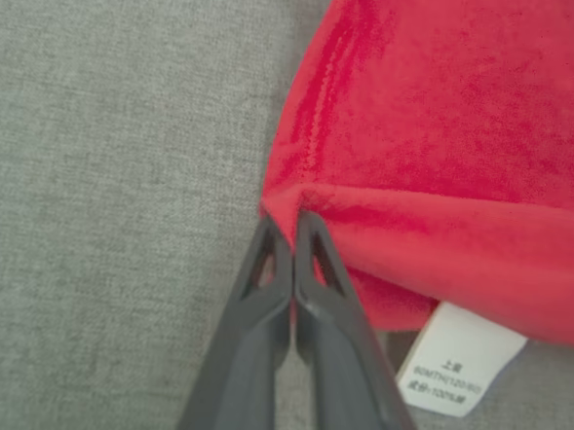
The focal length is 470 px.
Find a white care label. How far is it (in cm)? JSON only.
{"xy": [459, 371], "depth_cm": 12.8}
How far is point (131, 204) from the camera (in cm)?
13.4
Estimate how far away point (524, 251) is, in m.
0.144
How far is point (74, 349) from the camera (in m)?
0.115
